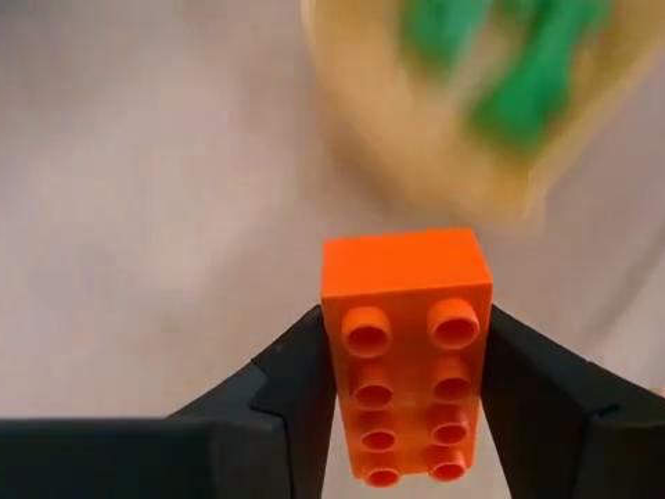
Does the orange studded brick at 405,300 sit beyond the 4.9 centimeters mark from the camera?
Yes

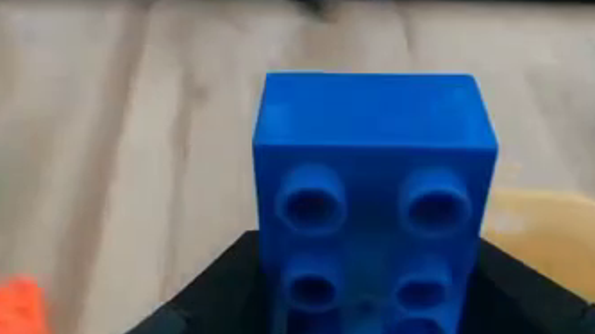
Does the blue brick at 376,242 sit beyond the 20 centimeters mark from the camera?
No

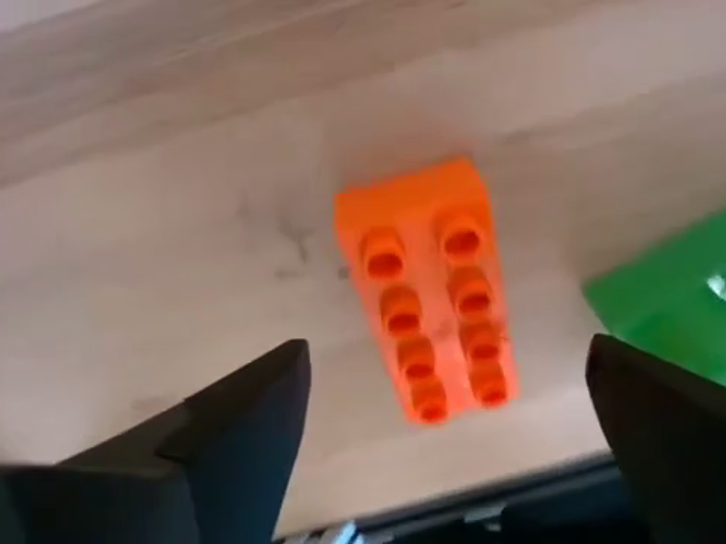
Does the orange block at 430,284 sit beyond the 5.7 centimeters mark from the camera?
Yes

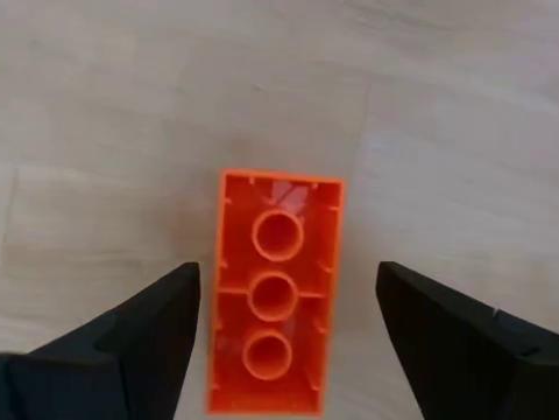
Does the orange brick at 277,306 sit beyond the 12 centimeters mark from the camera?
No

